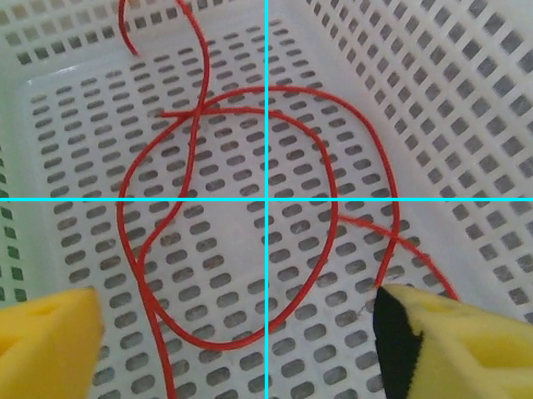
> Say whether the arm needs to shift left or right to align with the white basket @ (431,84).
Right.
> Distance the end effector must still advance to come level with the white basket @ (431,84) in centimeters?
13.0 centimetres.
